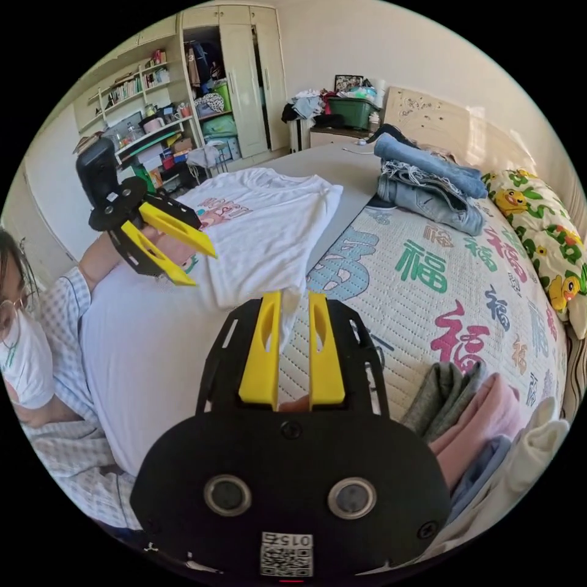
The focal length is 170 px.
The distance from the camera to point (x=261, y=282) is 0.257 m.
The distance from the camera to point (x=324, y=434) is 0.043 m.
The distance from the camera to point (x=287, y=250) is 0.287 m.
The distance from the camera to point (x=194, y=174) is 1.405 m.
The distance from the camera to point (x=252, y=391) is 0.061 m.
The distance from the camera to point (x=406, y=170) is 0.274 m.
